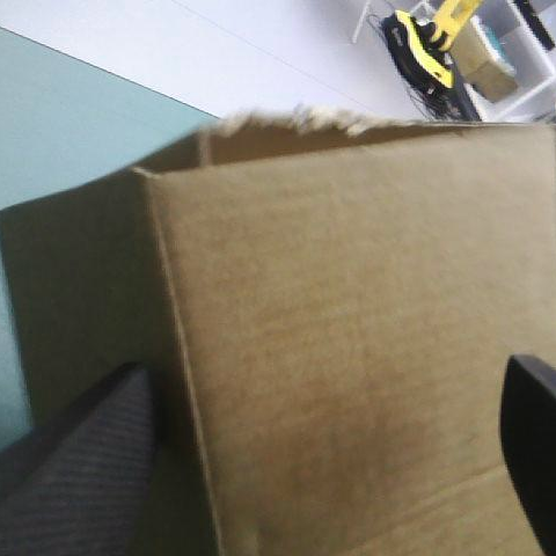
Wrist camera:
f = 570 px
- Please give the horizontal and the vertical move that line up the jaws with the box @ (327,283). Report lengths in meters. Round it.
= left: 0.00, up: 0.02
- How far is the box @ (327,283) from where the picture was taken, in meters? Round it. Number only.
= 0.13
